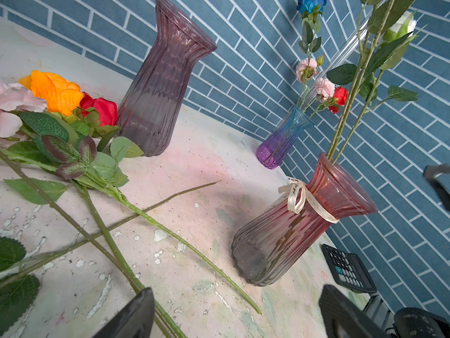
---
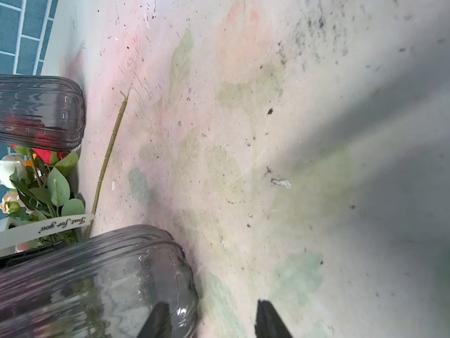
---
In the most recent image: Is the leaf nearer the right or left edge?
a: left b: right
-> a
